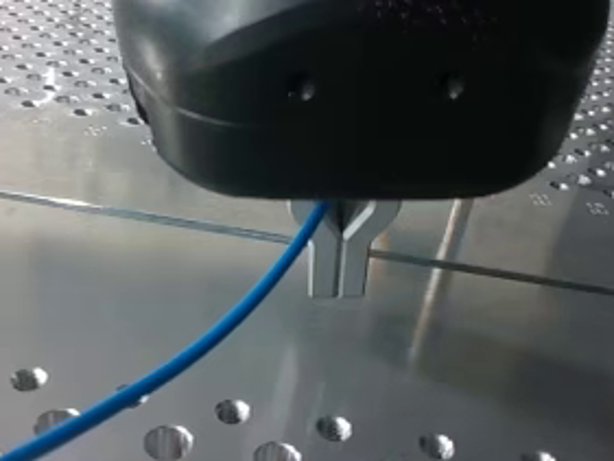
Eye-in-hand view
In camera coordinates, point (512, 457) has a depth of 0.13 m.
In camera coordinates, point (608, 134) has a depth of 0.31 m.
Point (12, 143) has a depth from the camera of 0.22 m.
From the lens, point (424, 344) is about 0.16 m away.
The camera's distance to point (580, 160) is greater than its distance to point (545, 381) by 0.13 m.
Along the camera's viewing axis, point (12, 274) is 0.16 m out.
